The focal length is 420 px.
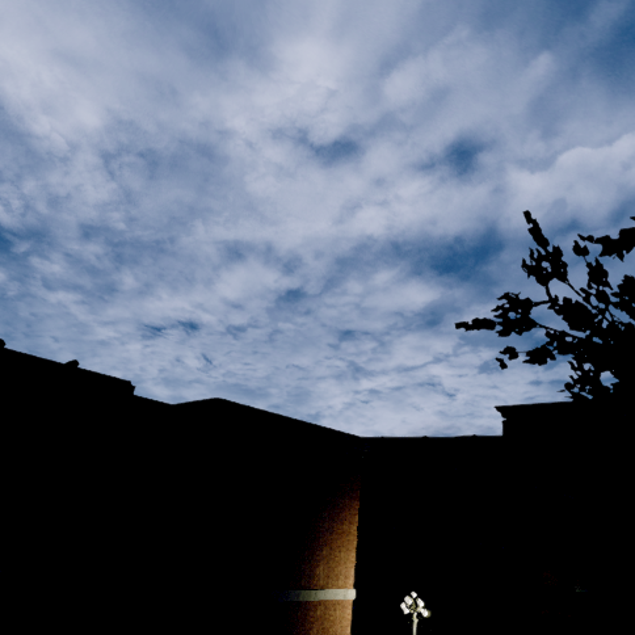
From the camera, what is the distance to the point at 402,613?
112 ft

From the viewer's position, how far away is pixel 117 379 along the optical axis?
3438cm

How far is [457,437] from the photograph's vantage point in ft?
125

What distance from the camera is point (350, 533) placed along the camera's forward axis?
21535 millimetres

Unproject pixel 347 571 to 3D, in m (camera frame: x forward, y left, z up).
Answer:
(20.87, -1.38, -12.17)

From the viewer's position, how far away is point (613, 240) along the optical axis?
254 cm

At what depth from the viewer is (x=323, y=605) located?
19.6m

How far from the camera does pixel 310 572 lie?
63.9ft

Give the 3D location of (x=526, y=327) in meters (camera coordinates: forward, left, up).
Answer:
(4.30, -2.11, -0.09)

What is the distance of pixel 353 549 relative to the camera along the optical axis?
21432 mm

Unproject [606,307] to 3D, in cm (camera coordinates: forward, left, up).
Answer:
(374, -254, 9)

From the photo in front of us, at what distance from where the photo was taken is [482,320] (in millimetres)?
4588
